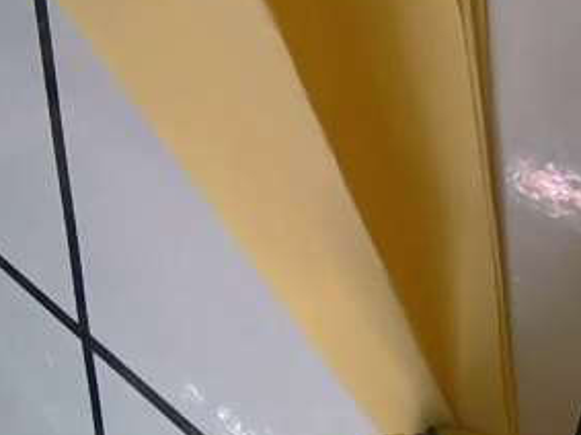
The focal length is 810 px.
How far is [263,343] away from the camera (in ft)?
0.376

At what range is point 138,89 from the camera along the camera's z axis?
0.359 ft

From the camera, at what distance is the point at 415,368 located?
8.5 cm

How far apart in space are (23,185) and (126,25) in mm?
65

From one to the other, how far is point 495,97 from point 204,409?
8.5 cm

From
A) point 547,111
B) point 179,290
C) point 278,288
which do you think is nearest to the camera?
point 547,111

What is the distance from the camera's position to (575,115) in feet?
0.210

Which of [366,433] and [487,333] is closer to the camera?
[487,333]

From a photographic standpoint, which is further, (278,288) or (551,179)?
(278,288)

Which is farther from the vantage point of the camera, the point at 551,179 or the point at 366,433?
the point at 366,433

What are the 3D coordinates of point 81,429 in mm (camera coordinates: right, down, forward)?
(-44, 45, 185)

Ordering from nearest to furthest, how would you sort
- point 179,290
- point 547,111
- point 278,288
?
point 547,111, point 278,288, point 179,290

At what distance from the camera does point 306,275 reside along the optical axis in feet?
0.311

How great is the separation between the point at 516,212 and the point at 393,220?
13 millimetres

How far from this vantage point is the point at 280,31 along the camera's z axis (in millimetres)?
79

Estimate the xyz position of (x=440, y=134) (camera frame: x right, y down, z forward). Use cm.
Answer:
(1.4, -0.8, 7.2)

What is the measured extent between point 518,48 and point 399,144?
0.015 meters

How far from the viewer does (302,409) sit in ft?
0.372

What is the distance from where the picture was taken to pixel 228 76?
90 millimetres

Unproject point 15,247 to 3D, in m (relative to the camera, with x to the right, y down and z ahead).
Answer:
(-0.055, 0.006, 0.174)

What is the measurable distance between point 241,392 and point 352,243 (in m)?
0.048

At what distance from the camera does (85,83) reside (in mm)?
127
